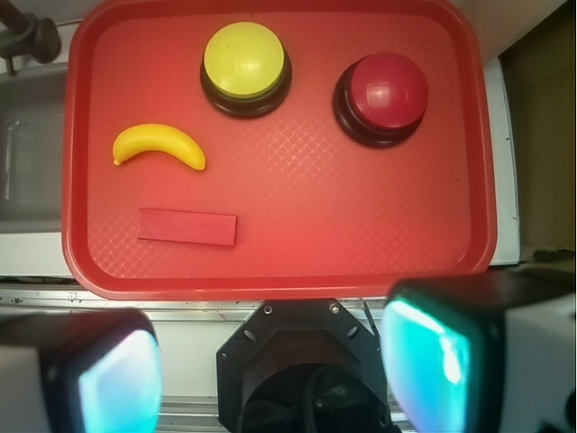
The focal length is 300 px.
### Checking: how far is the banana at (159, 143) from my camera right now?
26.4 centimeters

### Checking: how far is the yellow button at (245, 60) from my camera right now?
24.3 centimeters

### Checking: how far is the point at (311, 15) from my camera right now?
28.4 centimeters

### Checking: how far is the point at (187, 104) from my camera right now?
28.0 centimeters

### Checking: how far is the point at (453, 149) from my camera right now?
27.9 centimeters

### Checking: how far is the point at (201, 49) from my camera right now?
28.2 centimeters

